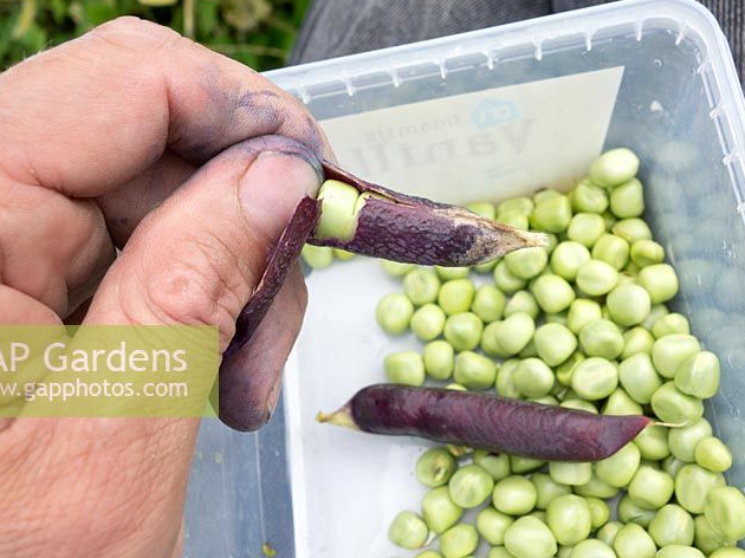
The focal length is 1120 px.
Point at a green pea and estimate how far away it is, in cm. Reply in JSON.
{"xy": [530, 540], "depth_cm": 21.5}
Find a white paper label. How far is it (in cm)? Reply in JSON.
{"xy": [483, 138], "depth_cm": 23.9}
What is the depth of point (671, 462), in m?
0.226
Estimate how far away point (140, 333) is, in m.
0.155
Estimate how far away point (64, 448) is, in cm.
15.1
